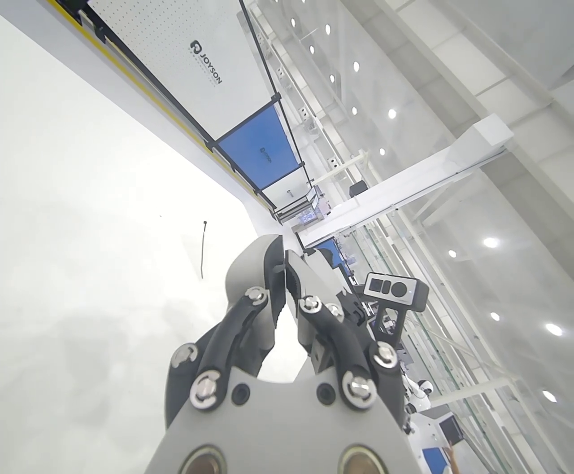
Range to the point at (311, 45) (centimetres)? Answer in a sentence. The point at (311, 45) sits 475.9 centimetres from the camera.
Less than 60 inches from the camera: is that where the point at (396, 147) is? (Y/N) N
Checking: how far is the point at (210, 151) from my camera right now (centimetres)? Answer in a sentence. Measured from the camera, the point at (210, 151) is 244.2 centimetres away.
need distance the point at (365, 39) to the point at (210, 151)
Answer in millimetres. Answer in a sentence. The segment joining the point at (365, 39) and the point at (210, 151) has a length of 3490 millimetres.
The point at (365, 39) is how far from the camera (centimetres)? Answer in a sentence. The camera is separated from the point at (365, 39) by 340.8 centimetres.
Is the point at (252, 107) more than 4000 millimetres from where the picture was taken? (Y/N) N
